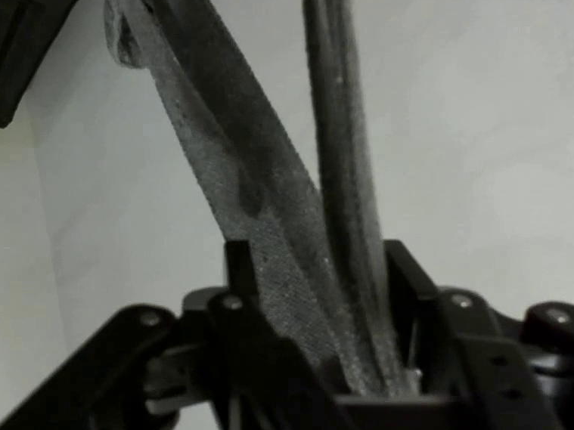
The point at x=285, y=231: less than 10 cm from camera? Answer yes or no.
no
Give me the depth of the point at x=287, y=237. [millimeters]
approx. 179 mm
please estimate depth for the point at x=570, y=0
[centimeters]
approx. 48.8 cm
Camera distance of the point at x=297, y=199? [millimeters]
approx. 183 mm
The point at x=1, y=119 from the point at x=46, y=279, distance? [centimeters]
approx. 38.7 cm
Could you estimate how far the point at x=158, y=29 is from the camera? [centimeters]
approx. 21.1 cm
